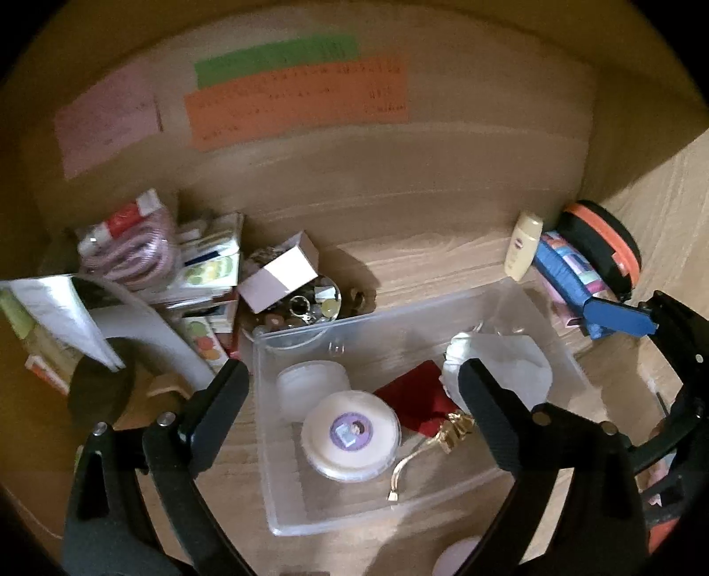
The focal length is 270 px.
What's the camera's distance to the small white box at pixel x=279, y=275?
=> Approximately 231mm
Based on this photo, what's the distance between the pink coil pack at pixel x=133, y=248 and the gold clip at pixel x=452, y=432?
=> Approximately 298mm
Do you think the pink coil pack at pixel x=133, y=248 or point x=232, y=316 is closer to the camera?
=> The pink coil pack at pixel x=133, y=248
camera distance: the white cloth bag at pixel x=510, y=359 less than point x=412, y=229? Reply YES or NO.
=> YES
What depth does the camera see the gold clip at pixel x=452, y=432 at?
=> Approximately 189mm
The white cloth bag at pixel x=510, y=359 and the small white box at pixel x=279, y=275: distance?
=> Approximately 206mm
